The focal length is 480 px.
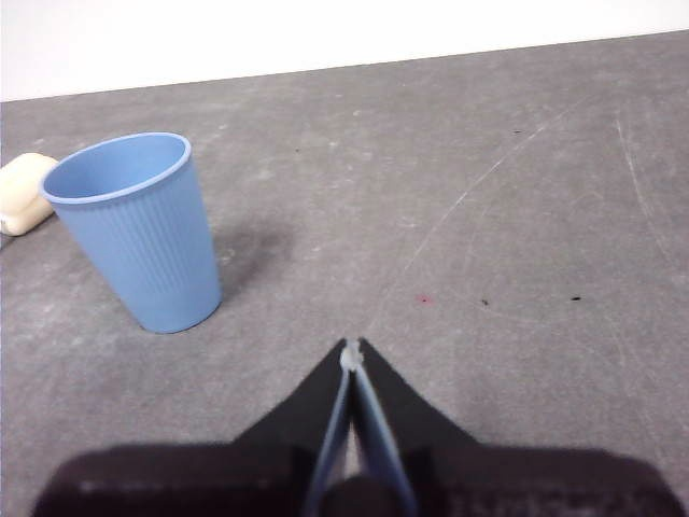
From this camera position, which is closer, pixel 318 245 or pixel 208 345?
pixel 208 345

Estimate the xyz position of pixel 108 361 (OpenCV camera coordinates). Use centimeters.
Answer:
(-15.0, 6.4, 30.0)

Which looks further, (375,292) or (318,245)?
(318,245)

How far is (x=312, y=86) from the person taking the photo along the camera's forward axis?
0.671 meters

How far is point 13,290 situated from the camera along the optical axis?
374 millimetres

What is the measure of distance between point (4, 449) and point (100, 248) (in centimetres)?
11.8

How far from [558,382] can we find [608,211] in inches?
6.42

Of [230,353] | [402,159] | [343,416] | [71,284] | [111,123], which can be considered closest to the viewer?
[343,416]

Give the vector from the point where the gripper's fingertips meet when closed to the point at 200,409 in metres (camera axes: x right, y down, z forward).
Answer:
(-0.082, 0.056, 0.128)

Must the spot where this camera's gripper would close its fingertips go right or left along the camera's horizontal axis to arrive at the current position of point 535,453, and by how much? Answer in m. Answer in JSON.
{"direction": "right", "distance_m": 0.022}

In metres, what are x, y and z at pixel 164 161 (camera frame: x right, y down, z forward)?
(-0.116, -0.059, 0.300)

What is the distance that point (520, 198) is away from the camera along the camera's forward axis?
0.380 meters

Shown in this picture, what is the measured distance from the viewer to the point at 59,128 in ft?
2.173

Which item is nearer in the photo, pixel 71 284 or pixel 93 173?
pixel 93 173

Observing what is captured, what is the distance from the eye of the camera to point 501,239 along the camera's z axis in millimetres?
342

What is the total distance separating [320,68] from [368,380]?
0.699 m

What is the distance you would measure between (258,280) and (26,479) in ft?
0.558

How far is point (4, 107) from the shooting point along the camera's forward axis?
788mm

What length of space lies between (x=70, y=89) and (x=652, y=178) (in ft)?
2.696

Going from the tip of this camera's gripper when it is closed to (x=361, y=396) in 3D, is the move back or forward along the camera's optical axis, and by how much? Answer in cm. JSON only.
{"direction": "back", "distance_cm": 2.7}

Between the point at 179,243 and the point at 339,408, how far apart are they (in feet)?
0.672

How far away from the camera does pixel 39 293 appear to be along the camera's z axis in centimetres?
36.6

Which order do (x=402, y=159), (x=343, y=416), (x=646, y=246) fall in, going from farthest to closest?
(x=402, y=159), (x=646, y=246), (x=343, y=416)

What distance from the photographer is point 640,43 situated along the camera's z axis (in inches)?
24.76

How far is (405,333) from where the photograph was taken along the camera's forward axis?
285 millimetres

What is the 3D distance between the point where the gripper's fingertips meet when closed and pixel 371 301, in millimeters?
178

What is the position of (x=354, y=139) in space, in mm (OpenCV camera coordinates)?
(2, -124, 513)
